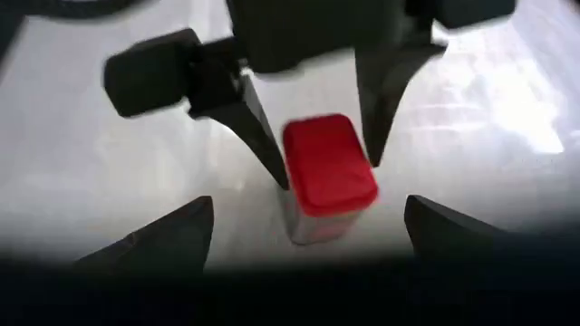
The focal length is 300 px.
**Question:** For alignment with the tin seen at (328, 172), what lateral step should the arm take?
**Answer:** Right by 1.2 centimetres

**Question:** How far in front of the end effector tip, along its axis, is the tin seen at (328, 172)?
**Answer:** ~5.5 centimetres

